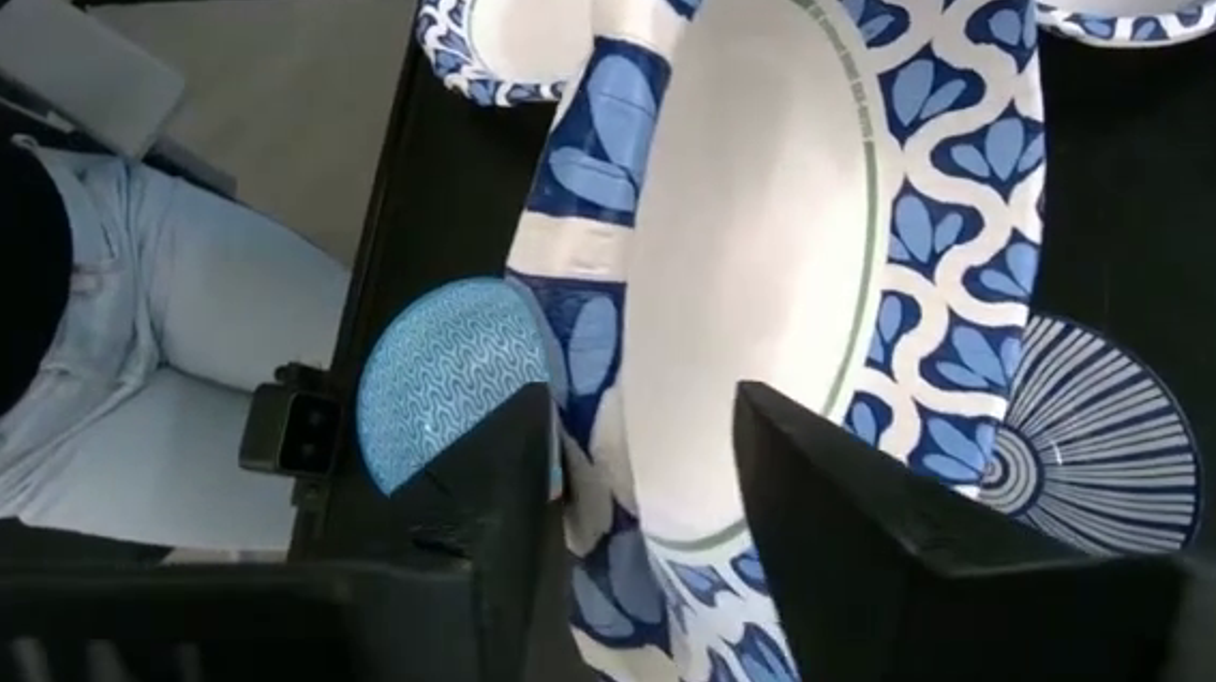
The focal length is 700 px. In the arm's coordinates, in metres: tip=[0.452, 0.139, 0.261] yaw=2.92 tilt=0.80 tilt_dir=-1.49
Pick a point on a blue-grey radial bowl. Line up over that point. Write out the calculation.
Blue-grey radial bowl: pixel (1094, 425)
Spot straight below the gripper: (656, 422)
Offset right in the image: about 0.141 m
Offset up in the image: about 0.041 m
Image right, in the arm's axes = (cos(yaw), sin(yaw)) = (cos(2.92), sin(2.92)) = (-0.976, 0.220)
Image up, in the arm's axes = (-sin(yaw), cos(yaw)) = (-0.220, -0.976)
Move = offset right * image right + offset up * image up = 0.141 * (-0.976, 0.220) + 0.041 * (-0.220, -0.976) = (-0.147, -0.009) m
Target = tip + move = (0.452, 0.139) + (-0.147, -0.009) = (0.305, 0.130) m
Length of the move = sqrt((-0.147)^2 + (-0.009)^2) = 0.147 m
Lined up to begin with (within 0.02 m)? 0.147 >= 0.02, so no
